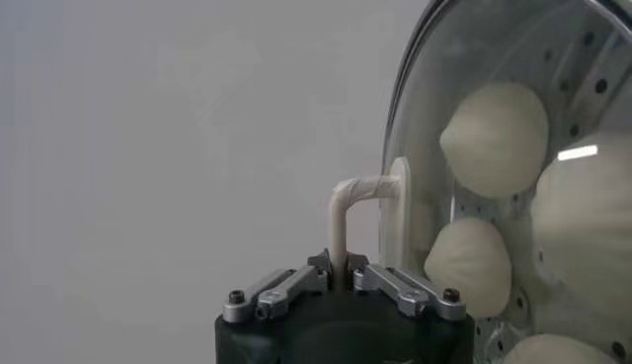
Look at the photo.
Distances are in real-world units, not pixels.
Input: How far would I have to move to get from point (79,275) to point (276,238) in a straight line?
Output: 30.4 centimeters.
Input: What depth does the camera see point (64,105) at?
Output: 54.2 centimeters.
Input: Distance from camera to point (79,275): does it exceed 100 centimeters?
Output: No.
